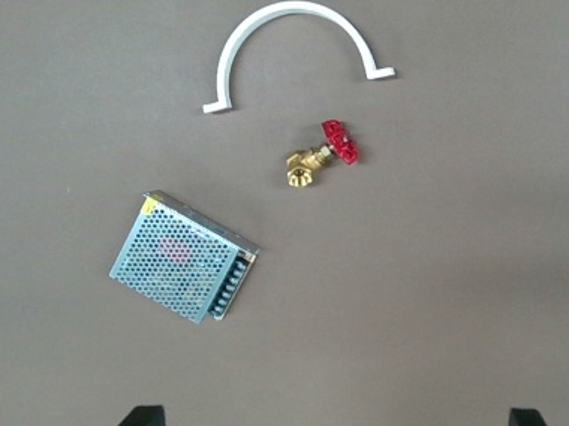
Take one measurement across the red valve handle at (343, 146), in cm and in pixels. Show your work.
Actual size ≈ 4.8 cm
Edges: (327, 121), (353, 161)
Size in pixels = sqrt((353 - 327)^2 + (161 - 121)^2) = 48 px
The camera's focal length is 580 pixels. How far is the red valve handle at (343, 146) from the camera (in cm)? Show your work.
Distance from the camera = focal length * actual size / size in pixels = 580 * 4.8 / 48 = 58.0 cm
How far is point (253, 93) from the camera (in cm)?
61.4
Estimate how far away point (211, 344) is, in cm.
66.4
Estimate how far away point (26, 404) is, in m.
0.683
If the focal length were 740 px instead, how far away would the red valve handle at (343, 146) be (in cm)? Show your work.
Distance from the camera = focal length * actual size / size in pixels = 740 * 4.8 / 48 = 74.0 cm
